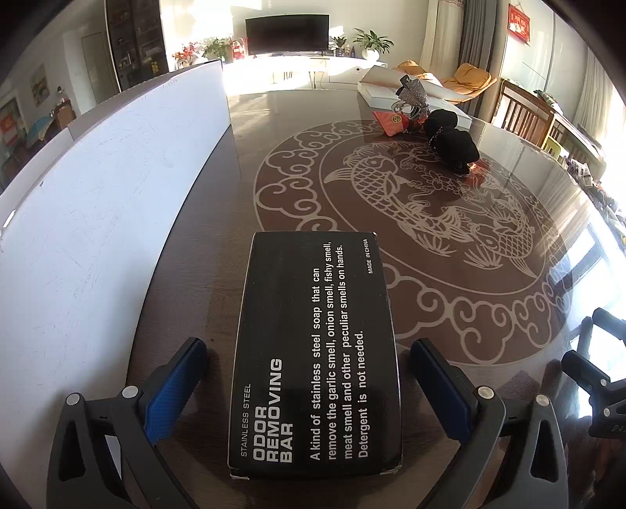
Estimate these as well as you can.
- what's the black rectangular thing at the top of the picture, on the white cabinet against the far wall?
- it's a flat-screen tv.
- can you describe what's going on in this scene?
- a gripper is reaching over a dark, shiny table with a round fish design on it, and there's a small black box of odor removing soap between its fingers. a white panel runs along the left side, and a few small items sit at the far end of the table. behind that is a bright living room with plants, curtains and some furniture.
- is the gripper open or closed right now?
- it's open, with its two fingers spread apart.
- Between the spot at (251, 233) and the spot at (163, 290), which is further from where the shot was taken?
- The spot at (251, 233) is further away.
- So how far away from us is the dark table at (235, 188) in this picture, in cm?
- It's about 19 cm away.
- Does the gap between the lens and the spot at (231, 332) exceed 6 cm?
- yes
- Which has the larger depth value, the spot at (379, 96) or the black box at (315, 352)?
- The spot at (379, 96), by depth.
